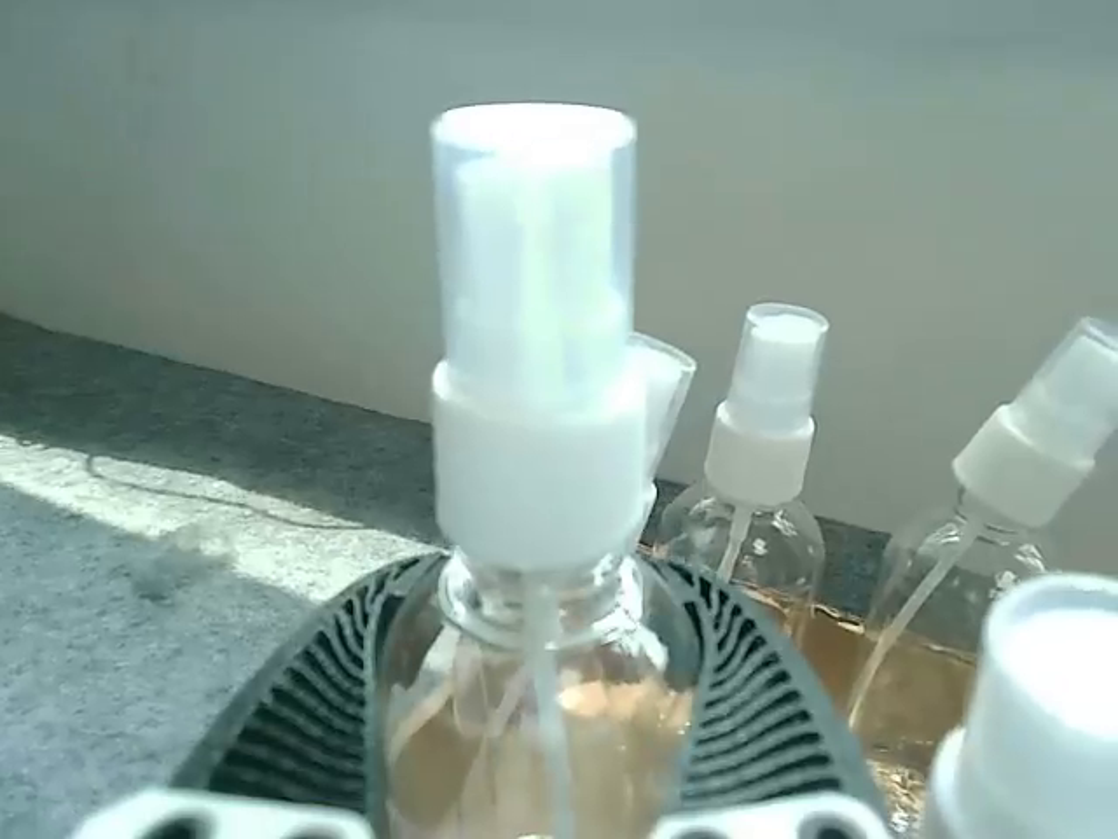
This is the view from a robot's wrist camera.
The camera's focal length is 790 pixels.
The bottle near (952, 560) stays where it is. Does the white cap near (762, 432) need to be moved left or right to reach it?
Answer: right
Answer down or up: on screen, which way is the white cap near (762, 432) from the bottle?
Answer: up
